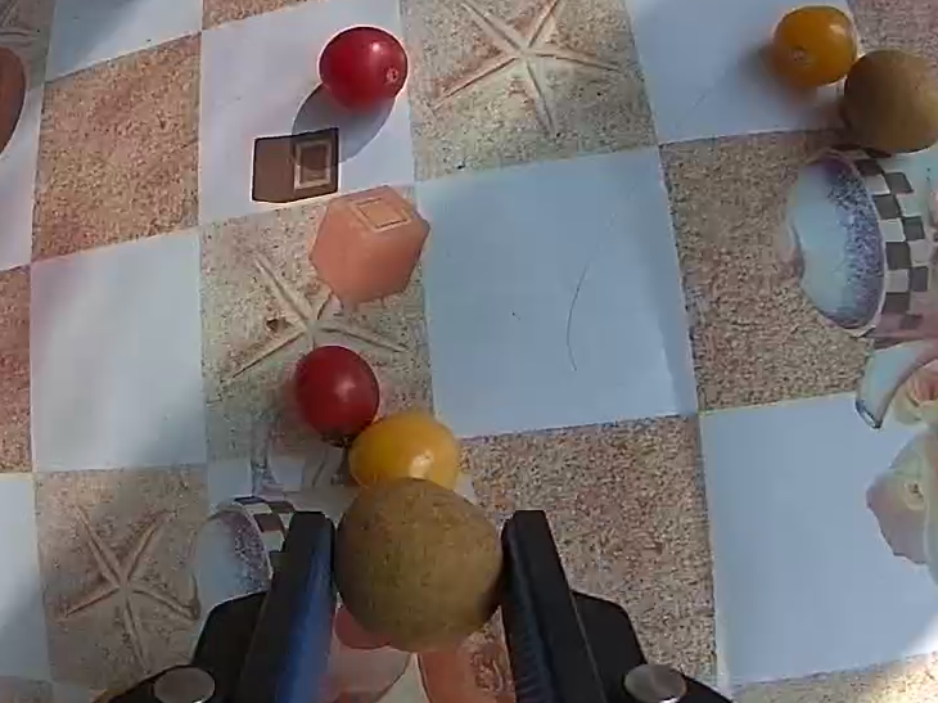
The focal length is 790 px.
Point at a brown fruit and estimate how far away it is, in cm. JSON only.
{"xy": [415, 554], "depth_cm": 11.0}
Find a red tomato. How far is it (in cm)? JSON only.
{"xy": [337, 392], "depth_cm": 18.2}
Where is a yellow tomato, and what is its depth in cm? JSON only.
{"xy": [407, 445], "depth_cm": 17.3}
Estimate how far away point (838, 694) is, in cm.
15.6
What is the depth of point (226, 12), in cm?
23.0
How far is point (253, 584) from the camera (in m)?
0.199
